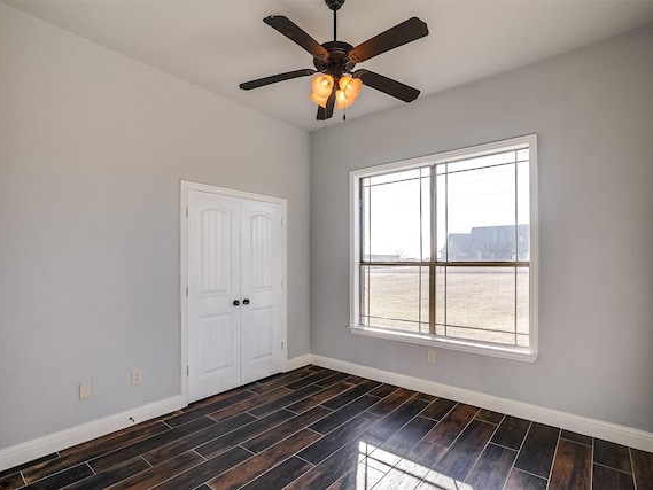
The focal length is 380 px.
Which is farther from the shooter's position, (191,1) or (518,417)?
(518,417)

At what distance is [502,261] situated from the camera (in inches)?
137

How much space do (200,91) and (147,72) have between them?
522 millimetres

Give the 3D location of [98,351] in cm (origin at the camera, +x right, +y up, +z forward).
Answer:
(-178, -83, 289)

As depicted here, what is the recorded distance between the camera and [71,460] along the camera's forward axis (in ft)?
8.34

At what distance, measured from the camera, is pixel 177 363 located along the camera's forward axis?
3.43 meters

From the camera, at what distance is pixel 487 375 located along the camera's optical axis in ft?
11.4

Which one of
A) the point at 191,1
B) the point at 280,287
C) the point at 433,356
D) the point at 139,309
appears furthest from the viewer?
the point at 280,287

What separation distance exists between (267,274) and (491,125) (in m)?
2.75

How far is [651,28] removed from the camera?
2.75 metres

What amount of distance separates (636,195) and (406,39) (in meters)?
2.08

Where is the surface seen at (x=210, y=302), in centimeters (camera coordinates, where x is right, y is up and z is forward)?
(-115, -57, 372)

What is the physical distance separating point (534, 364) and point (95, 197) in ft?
12.5

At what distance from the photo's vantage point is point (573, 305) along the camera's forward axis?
305cm

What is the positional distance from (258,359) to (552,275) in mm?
3004

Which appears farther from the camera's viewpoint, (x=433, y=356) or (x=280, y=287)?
(x=280, y=287)

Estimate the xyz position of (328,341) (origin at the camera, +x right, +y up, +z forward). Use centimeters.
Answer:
(3, -119, 467)

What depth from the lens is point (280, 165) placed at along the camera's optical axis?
4504mm

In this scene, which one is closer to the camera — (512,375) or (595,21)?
(595,21)

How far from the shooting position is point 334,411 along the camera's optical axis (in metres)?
3.39

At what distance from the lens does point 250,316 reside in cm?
413

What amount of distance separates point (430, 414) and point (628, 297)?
178 cm

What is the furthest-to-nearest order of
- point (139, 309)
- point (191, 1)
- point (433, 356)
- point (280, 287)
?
point (280, 287) > point (433, 356) > point (139, 309) > point (191, 1)
